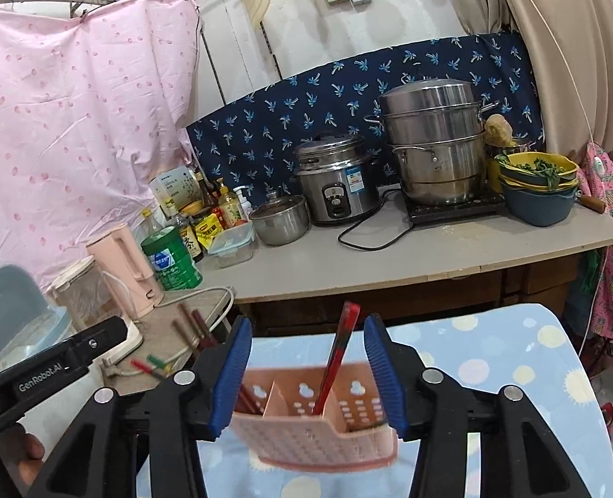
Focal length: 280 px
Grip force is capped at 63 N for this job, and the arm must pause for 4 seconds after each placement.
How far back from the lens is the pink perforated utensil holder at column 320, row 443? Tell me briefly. Roughly 23.7 cm from the viewpoint.
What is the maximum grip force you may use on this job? The maximum grip force is 63 N.
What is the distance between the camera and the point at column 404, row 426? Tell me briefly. Around 6.4 cm.
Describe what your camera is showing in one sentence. A gripper with blue-padded fingers is over a table with a light blue patterned cloth and a pink plastic holder, with a kitchen counter behind it holding a cooker, stacked steel pots, bottles and bowls.
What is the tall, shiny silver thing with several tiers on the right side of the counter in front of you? A stacked metal steamer pot
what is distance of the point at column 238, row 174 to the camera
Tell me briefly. Its depth is about 120.4 cm.
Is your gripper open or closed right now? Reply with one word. Open
